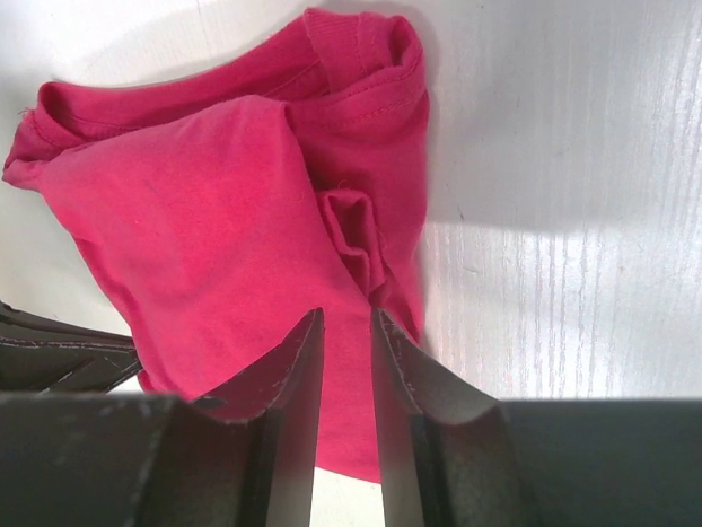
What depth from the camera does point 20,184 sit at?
9.52 inches

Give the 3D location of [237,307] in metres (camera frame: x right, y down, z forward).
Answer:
(-0.046, 0.018, 0.178)

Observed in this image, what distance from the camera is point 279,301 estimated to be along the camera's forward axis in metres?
0.17

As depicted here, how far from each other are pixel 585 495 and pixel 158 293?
205mm

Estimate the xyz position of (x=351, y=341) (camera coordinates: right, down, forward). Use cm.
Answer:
(0.0, 3.0, 17.1)

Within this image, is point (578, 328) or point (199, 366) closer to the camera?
point (578, 328)

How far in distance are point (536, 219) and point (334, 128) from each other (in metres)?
0.07

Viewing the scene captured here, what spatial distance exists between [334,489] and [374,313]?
8.71 inches

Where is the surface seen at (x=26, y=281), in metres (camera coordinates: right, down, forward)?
(-0.302, 0.017, 0.405)

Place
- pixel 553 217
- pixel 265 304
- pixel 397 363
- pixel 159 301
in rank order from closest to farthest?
pixel 397 363 < pixel 553 217 < pixel 265 304 < pixel 159 301

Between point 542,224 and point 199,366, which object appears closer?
point 542,224

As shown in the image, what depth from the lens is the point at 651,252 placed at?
0.14 m

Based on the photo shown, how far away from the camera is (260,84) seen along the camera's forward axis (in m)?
0.16

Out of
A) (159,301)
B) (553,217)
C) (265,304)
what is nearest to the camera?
(553,217)

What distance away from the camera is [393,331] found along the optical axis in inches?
4.79

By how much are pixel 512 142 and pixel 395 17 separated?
52 mm

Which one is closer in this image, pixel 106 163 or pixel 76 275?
pixel 106 163

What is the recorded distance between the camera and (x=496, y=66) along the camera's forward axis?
132 millimetres

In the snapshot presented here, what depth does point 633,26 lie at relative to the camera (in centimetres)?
11.3

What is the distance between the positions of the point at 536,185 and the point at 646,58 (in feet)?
0.14

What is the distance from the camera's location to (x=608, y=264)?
14.5cm

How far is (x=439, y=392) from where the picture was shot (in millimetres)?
80

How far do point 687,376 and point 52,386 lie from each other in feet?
0.98
